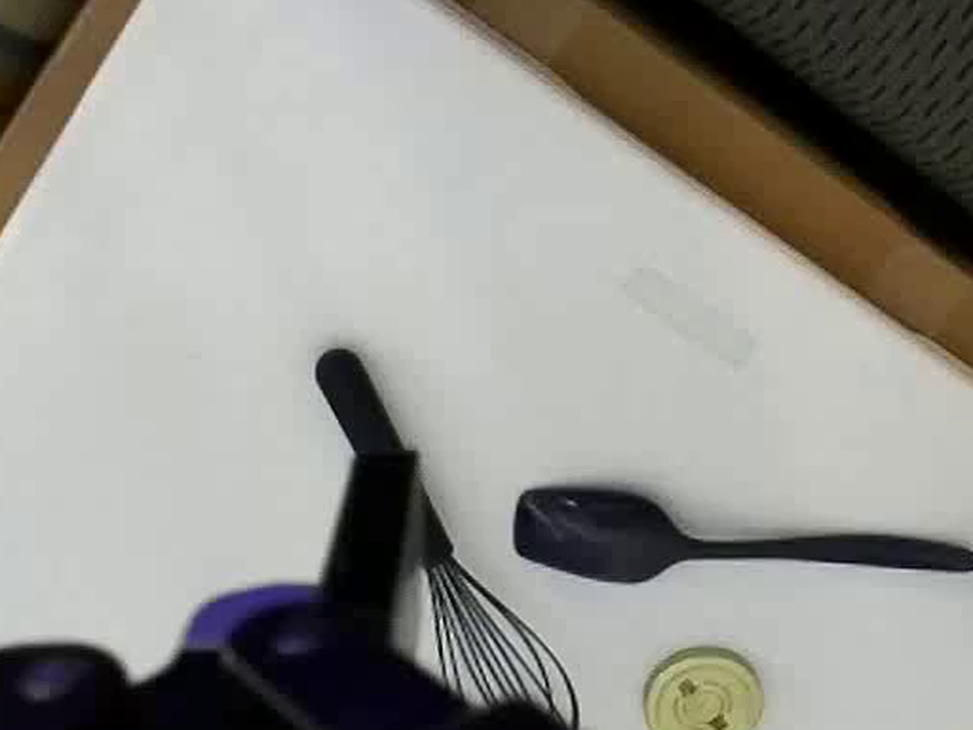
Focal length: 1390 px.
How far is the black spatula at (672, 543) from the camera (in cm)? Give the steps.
Actual span ~ 22.0 cm
Endpoints: (513, 523), (903, 572)
Span in the image = sqrt((903 - 513)**2 + (572 - 523)**2) = 393 px
Depth = focal length * actual span / span in the image = 1390 * 22.0 / 393 = 77.8 cm
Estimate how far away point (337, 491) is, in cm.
72.8
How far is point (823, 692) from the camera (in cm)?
79.6
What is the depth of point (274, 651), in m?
0.112
